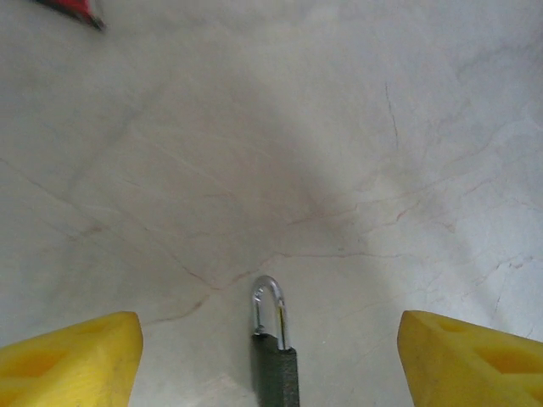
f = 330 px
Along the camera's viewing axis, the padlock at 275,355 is 14.0 cm out.
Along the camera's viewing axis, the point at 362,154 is 20.4 cm out.
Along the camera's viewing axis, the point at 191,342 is 14.7 cm out.
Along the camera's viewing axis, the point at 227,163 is 16.3 cm out.
